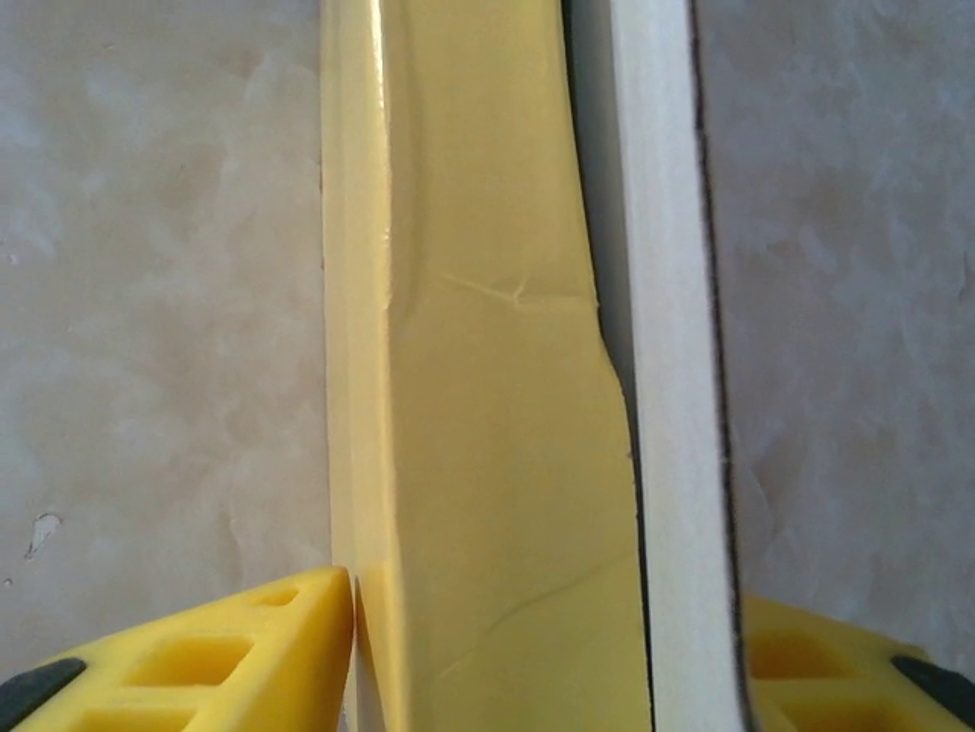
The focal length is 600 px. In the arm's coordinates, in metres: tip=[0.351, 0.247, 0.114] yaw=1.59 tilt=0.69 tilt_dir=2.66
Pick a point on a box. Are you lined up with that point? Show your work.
Box: at (488, 458)
Spot straight below the gripper: (491, 599)
Offset right in the picture ≈ -0.014 m
Offset up in the picture ≈ 0.022 m
Picture right, in the arm's axes = (cos(yaw), sin(yaw)) = (cos(1.59), sin(1.59)) = (-0.019, 1.000)
Picture up, in the arm's axes = (-sin(yaw), cos(yaw)) = (-1.000, -0.019)
Move = offset right × picture right + offset up × picture up = -0.014 × (-0.019, 1.000) + 0.022 × (-1.000, -0.019) = (-0.022, -0.014) m
New position = tip + move = (0.351, 0.247) + (-0.022, -0.014) = (0.329, 0.233) m
Distance to move = √((-0.022)² + (-0.014)²) = 0.026 m
Lined up (within 0.02 m)? 0.026 ≥ 0.02, so no
